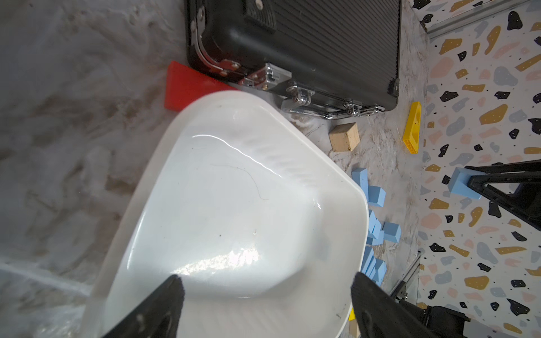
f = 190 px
* **camera-to-point at [246, 259] distance (cm):** 19
* **est. distance the point at [277, 174] to the point at [458, 63] (cm):** 80
* **camera-to-point at [239, 146] distance (cm):** 17
* **the point at [476, 257] range from camera (cm):** 61
* **the point at [458, 63] camera depth (cm):** 61
